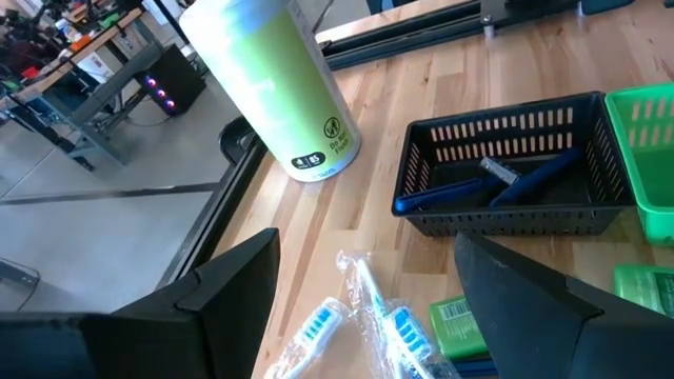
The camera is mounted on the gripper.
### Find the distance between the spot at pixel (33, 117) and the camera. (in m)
2.9 m

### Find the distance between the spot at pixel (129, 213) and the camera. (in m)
2.4 m

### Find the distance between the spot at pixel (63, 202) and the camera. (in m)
3.0 m

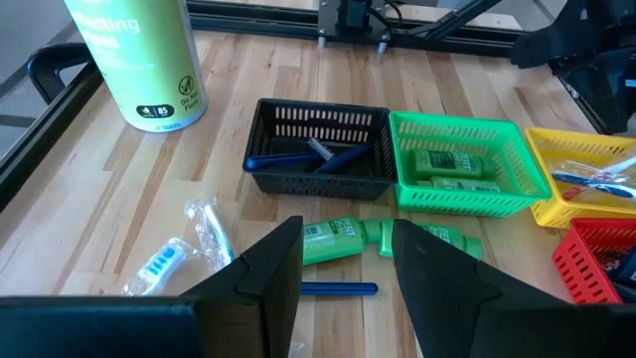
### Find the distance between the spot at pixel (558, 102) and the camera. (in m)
0.5 m

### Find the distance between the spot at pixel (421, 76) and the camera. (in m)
0.5 m

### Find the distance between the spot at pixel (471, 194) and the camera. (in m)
0.3 m

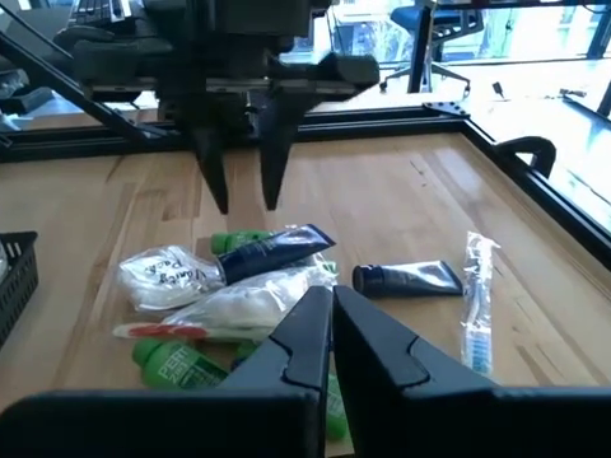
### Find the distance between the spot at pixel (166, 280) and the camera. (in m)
0.3 m

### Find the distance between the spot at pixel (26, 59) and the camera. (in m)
0.5 m

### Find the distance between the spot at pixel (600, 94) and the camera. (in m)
3.1 m

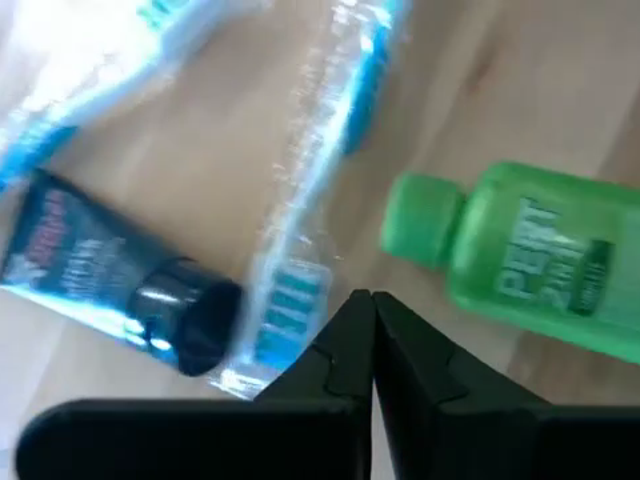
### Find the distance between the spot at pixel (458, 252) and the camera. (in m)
0.1 m

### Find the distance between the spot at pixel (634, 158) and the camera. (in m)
0.1 m

